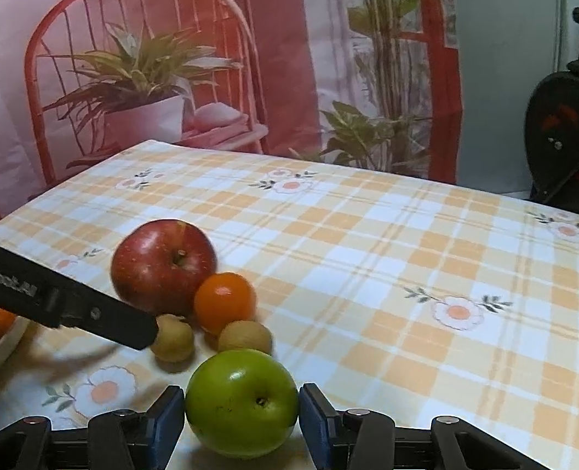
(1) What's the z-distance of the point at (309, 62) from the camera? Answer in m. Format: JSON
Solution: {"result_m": 0.75}
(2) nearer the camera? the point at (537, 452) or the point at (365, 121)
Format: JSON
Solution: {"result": "point at (537, 452)"}
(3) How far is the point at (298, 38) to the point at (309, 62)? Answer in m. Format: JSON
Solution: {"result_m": 0.05}
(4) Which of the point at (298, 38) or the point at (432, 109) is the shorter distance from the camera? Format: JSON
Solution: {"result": "point at (298, 38)"}
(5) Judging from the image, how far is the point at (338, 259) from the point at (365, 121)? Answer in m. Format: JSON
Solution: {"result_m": 0.62}
